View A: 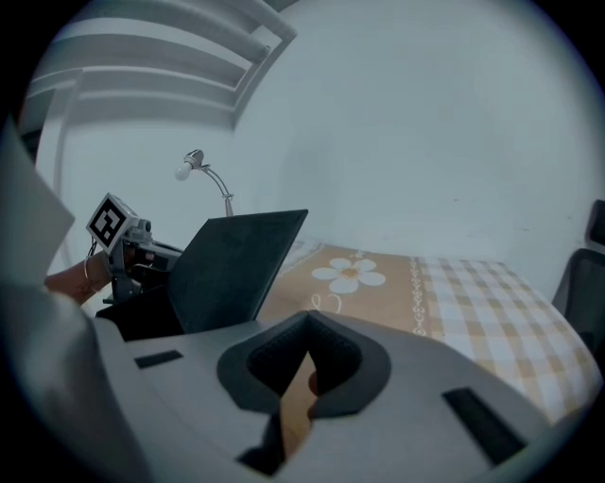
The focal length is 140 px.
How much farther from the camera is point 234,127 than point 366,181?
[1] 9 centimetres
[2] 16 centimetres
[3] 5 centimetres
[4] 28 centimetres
4
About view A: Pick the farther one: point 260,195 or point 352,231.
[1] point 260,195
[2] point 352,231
1
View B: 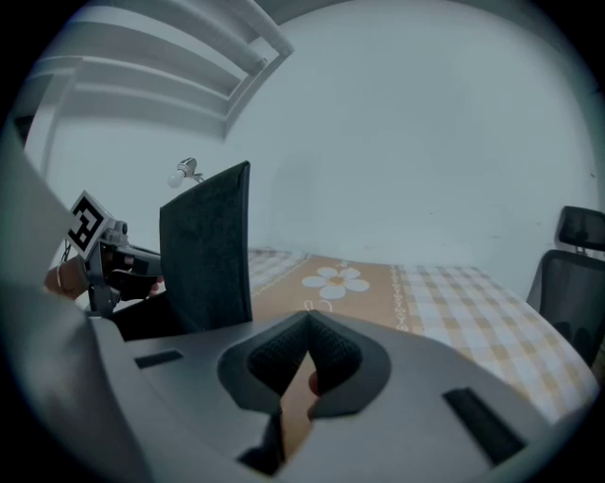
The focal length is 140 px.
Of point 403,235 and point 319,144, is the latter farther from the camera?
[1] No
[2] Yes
2
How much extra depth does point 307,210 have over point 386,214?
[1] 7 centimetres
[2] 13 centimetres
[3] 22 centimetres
2
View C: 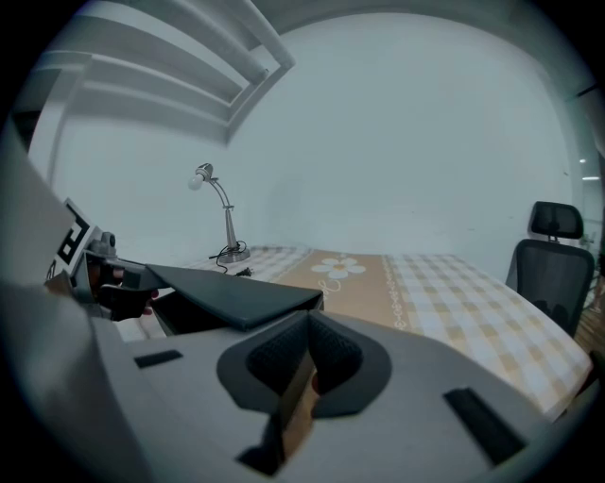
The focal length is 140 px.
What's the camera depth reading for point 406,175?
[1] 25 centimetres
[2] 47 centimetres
2
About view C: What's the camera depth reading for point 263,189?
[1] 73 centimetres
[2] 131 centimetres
1
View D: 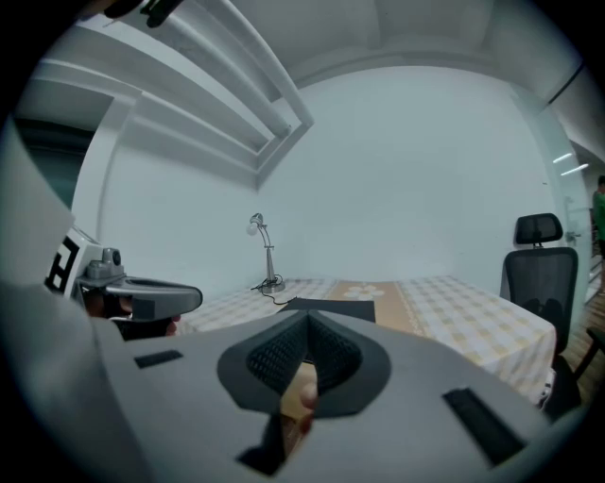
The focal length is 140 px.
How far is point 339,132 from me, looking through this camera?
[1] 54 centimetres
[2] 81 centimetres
2
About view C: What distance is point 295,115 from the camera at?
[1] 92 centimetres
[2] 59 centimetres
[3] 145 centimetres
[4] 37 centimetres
2
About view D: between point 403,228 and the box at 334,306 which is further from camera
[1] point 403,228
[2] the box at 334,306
1
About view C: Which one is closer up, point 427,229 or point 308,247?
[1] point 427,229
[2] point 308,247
1
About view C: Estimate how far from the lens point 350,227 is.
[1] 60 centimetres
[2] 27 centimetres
1
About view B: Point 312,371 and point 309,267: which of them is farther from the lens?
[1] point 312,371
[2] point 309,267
2
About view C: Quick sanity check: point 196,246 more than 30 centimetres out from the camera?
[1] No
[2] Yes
2
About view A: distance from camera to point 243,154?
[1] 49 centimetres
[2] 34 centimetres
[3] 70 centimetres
3
